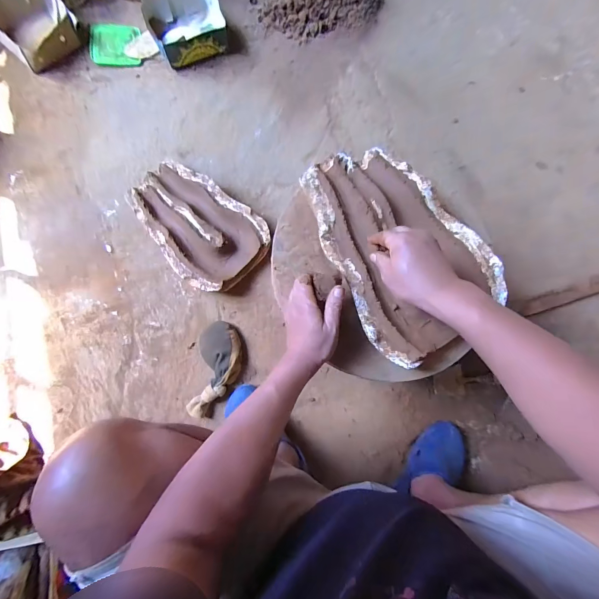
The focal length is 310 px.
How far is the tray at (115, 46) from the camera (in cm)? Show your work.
Edges: (89, 34), (140, 34)
Physical size ≈ 14.7 cm
Apparent size = 140 - 89 = 51 px
Depth = focal length * physical size / apparent size = 310 * 14.7 / 51 = 89.4 cm
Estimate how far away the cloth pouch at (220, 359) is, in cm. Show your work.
Edges: (223, 320), (204, 418)
Physical size ≈ 23.5 cm
Apparent size = sqrt((223 - 204)^2 + (418 - 320)^2) = 100 px
Depth = focal length * physical size / apparent size = 310 * 23.5 / 100 = 72.8 cm
